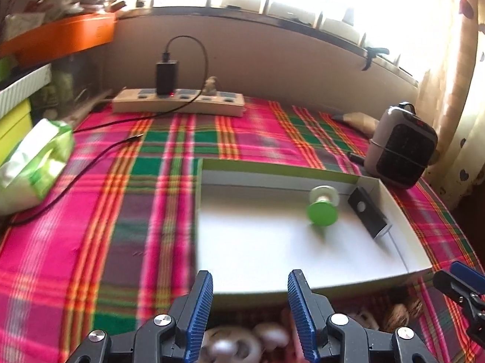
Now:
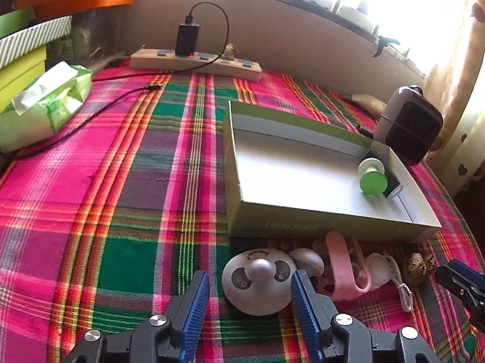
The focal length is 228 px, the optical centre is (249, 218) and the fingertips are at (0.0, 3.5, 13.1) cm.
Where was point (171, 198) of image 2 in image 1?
[147, 273]
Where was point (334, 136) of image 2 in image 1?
[316, 178]
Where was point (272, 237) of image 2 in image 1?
[241, 310]
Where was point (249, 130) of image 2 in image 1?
[225, 184]
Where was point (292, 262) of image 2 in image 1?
[254, 339]
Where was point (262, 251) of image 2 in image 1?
[225, 330]
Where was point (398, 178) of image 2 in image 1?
[387, 216]
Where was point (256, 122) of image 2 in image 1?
[231, 176]
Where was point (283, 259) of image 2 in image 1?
[246, 337]
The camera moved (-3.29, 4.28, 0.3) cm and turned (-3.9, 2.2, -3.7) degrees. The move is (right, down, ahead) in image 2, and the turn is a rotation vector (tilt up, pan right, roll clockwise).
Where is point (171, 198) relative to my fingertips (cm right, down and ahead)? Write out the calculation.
Same point in image 1: (147, 273)
Lens distortion: too large to triangulate
Estimated depth ≈ 16.4 cm
Right of the camera ≈ -5.8 cm
Down from the camera ≈ -1.5 cm
Offset = (right, down, depth) - fingertips = (-5.8, -1.5, 16.4) - (0.0, 3.5, 13.1) = (-5.8, -5.0, 3.3) cm
Would the fingertips close on that exact spot? no
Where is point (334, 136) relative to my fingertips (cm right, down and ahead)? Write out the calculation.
Same point in image 1: (316, 178)
Lens distortion: too large to triangulate
Estimated depth ≈ 26.0 cm
Right of the camera ≈ 10.8 cm
Down from the camera ≈ -10.3 cm
Offset = (right, down, depth) - fingertips = (10.8, -10.3, 26.0) - (0.0, 3.5, 13.1) = (10.8, -13.8, 12.9) cm
Would the fingertips close on that exact spot? no
